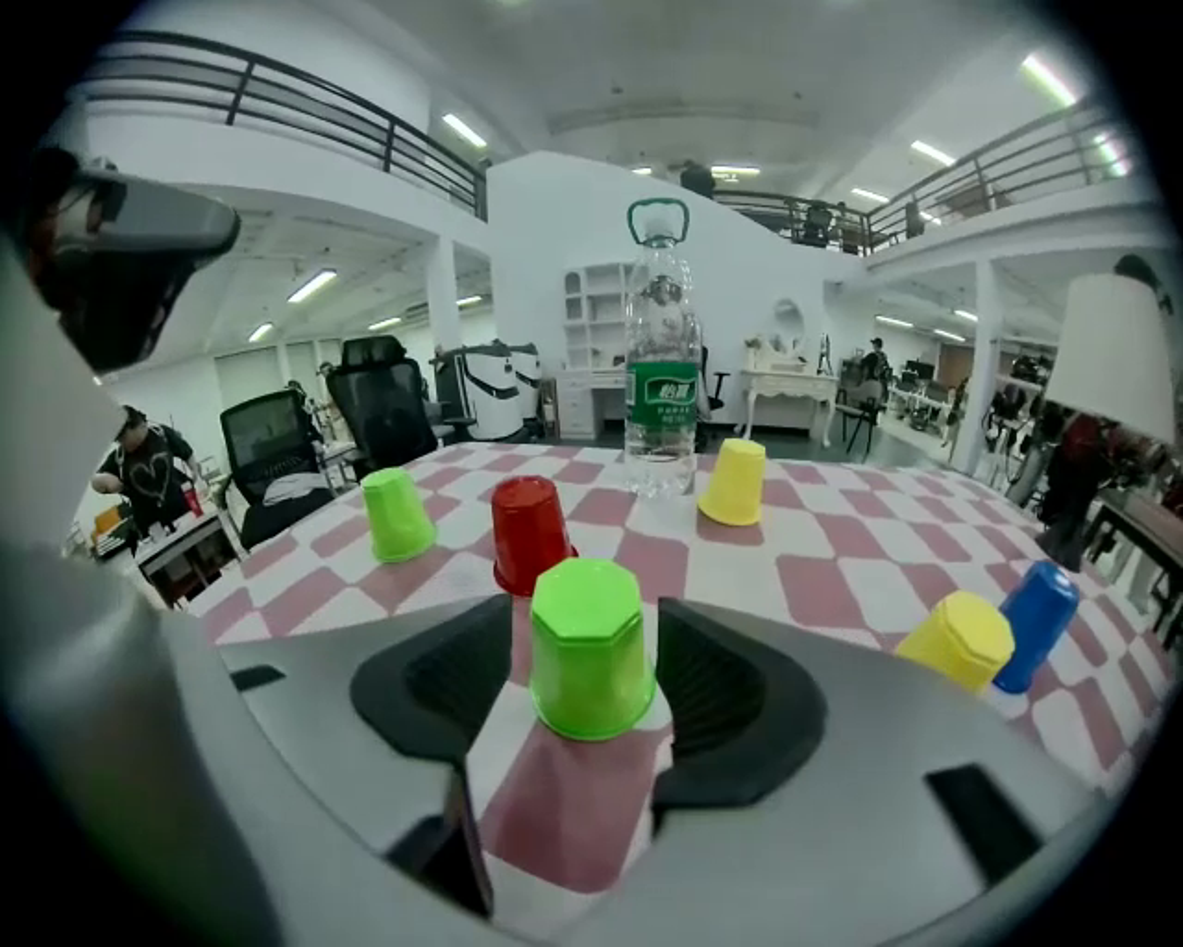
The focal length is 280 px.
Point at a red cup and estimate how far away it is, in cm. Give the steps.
Position in the image: (531, 531)
Edges: (494, 538), (566, 535)
Span in the image = √((566 - 494)² + (538 - 535)²) = 72 px
Real span ≈ 5.3 cm
Depth = focal length × real span / span in the image = 280 × 5.3 / 72 = 20.6 cm
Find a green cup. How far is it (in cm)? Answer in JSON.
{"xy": [594, 648], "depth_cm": 8.7}
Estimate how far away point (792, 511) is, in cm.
28.9
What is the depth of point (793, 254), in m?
2.197
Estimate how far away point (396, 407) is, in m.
1.347
